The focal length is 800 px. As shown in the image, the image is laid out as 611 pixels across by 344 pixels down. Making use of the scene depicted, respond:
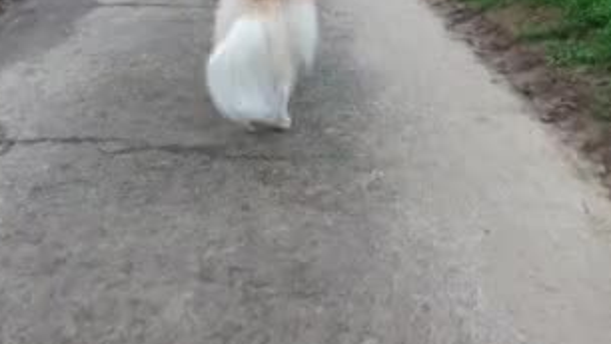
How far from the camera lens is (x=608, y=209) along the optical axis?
3810 millimetres

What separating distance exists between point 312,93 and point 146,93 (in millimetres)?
1061

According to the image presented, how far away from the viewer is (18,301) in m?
3.03

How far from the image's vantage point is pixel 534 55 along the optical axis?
231 inches

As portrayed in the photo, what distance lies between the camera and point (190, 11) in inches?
278

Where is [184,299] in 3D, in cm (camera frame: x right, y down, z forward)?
(-45, 47, 304)

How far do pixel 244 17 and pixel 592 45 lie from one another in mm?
3033

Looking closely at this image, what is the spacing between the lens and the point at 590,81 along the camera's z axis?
5.26m

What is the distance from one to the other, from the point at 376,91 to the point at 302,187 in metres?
1.53

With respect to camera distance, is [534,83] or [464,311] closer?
[464,311]

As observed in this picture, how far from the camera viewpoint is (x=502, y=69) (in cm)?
580

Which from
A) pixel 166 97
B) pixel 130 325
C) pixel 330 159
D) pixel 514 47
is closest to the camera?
pixel 130 325

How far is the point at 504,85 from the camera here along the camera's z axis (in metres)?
5.49

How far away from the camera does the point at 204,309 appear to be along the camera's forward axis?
9.80 feet

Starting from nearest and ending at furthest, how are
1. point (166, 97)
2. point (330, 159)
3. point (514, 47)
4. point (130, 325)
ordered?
point (130, 325), point (330, 159), point (166, 97), point (514, 47)

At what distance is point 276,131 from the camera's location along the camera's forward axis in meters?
4.50

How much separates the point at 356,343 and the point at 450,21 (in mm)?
4848

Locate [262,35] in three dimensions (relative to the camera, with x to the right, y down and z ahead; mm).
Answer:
(-208, -665, 3835)

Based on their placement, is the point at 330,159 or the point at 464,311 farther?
the point at 330,159

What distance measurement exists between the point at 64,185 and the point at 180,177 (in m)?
0.55

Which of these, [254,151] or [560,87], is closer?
[254,151]

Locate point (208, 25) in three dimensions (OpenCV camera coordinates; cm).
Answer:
(-81, -122, 658)

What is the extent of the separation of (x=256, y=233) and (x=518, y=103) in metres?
2.39
